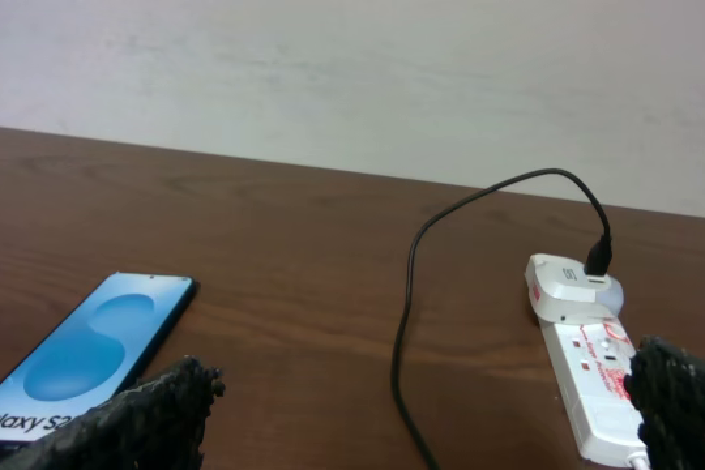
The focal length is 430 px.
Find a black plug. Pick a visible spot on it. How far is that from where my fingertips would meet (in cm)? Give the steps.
Where the fingertips would meet: at (405, 388), depth ≈ 9.5 cm
Black plug: at (599, 256), depth ≈ 34.1 cm
Forward = object depth - fingertip depth = 34.1 - 9.5 = 24.6 cm
Right of the fingertips ≈ 15.7 cm
Down from the fingertips ≈ -1.6 cm
Straight-line distance = √(forward² + right² + down²) = √(24.6² + 15.7² + (-1.6)²) = 29.2 cm
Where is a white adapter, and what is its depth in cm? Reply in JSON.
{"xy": [576, 299], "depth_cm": 33.4}
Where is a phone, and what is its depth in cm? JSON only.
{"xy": [86, 363], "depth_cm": 28.2}
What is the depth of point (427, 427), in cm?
27.8
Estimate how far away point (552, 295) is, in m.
0.337
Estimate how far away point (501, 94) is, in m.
0.554
